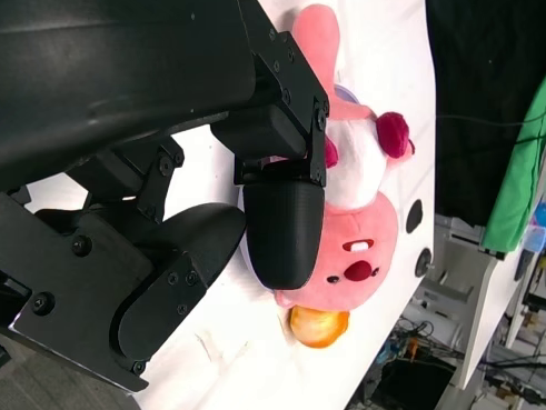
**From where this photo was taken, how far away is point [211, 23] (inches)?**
3.2 inches

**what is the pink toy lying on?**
a white-covered table

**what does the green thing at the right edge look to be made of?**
fabric

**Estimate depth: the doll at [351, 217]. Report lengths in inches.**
13.3 inches

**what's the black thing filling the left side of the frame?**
a robot gripper

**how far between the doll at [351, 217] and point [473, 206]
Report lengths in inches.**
31.8 inches

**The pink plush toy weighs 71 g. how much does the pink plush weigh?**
The pink plush weighs 71 g.

